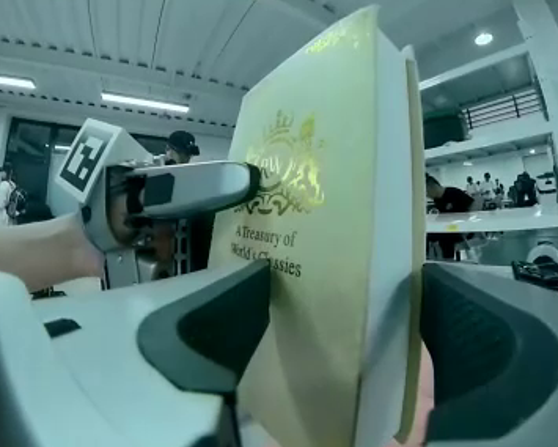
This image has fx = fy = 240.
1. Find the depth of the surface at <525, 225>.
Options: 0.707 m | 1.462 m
0.707 m
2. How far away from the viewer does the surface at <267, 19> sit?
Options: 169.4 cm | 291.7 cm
169.4 cm
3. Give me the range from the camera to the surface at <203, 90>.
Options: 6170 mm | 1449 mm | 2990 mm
2990 mm
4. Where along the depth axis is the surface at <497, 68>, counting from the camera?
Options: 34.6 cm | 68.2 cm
68.2 cm
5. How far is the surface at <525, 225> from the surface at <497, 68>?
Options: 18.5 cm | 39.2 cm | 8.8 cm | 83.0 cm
83.0 cm
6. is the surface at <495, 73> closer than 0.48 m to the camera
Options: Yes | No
No
